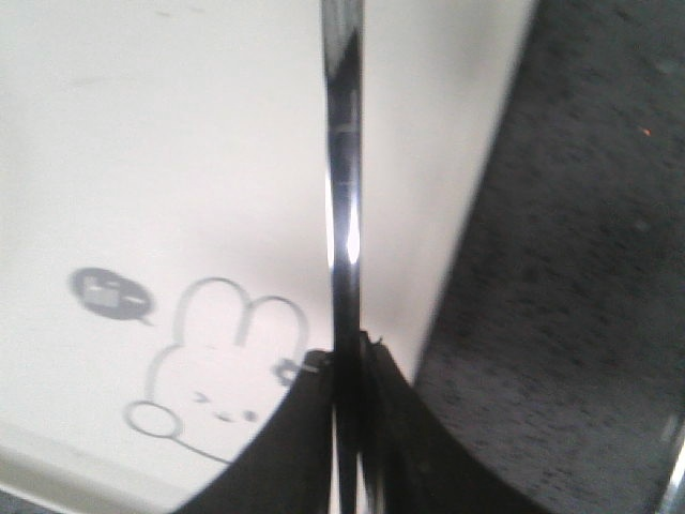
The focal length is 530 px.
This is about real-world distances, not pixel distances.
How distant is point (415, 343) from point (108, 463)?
131mm

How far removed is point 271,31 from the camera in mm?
182

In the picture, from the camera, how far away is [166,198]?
0.633ft

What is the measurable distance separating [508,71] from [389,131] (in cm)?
4.3

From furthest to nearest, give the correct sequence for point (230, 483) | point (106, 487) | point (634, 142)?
point (106, 487), point (634, 142), point (230, 483)

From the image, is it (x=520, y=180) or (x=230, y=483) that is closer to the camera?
(x=230, y=483)

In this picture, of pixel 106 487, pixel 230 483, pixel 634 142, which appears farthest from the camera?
pixel 106 487

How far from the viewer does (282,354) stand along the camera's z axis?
199 millimetres

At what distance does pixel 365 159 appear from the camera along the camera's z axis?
0.612ft

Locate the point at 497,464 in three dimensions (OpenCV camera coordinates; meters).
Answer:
(0.060, 0.084, 0.202)

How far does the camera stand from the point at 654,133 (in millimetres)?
182

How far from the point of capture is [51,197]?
0.640 ft

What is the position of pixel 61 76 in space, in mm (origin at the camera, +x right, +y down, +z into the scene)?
(-99, -60, 189)

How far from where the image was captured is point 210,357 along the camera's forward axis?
0.20 m

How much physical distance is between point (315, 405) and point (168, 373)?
13.2 cm

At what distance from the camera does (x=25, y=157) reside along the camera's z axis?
0.636ft

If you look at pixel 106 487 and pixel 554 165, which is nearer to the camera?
pixel 554 165

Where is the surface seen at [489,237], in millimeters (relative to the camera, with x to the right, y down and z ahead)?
(54, -3, 190)

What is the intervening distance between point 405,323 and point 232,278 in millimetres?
66

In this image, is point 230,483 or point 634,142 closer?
point 230,483

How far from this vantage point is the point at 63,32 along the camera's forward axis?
0.19m

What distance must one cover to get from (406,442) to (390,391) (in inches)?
0.62

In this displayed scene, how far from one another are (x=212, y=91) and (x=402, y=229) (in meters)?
0.08
